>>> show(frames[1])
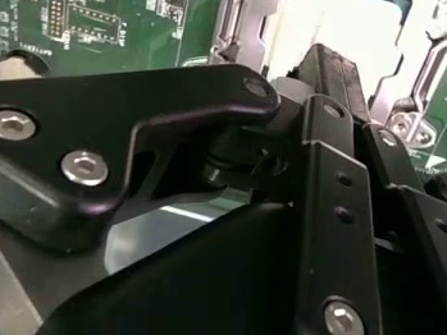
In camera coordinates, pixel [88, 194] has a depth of 74 millimetres.
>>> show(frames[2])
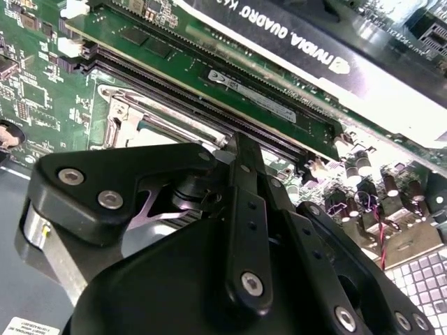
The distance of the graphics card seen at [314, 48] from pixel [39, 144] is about 226 millimetres.
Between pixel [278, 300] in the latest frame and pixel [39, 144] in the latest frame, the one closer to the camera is pixel [278, 300] in the latest frame.
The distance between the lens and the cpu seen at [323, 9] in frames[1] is 165 millimetres.
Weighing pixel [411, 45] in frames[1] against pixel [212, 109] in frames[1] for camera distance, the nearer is pixel [212, 109] in frames[1].
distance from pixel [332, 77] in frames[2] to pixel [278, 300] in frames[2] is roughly 59 millimetres
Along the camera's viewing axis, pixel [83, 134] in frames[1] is 83 millimetres out.
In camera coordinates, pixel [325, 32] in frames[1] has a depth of 170 millimetres.
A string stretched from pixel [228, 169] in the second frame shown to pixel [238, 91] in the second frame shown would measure 37 millimetres.
